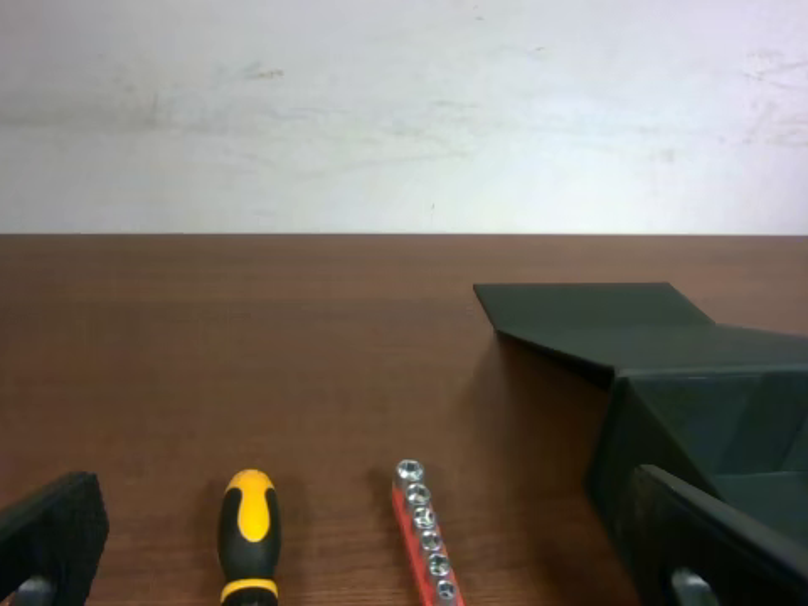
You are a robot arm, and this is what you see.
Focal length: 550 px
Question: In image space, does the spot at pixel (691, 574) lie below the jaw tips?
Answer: Yes

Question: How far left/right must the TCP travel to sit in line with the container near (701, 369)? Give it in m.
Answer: Right by 0.182 m

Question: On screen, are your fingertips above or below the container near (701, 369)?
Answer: Below

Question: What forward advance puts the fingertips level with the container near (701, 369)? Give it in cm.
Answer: Approximately 18.1 cm

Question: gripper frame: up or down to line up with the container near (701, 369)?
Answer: Down

